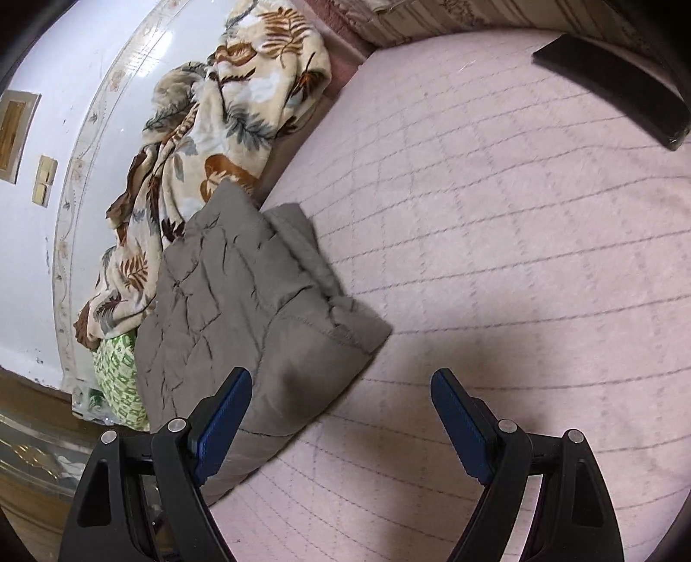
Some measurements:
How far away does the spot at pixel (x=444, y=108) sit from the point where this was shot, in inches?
7.6
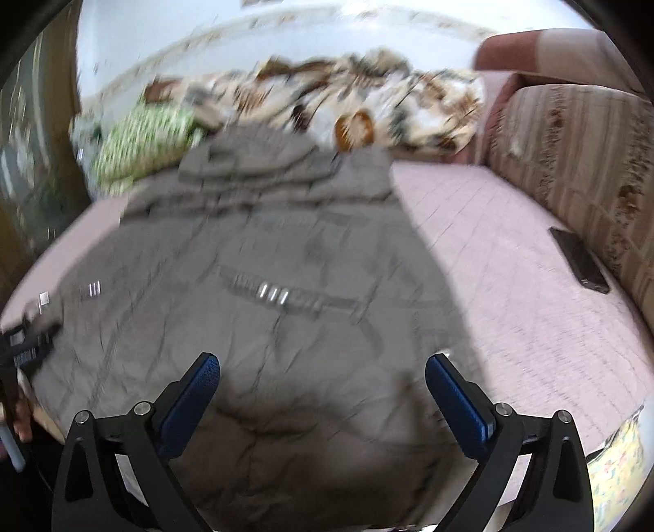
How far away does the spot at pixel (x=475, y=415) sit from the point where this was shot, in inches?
2.4
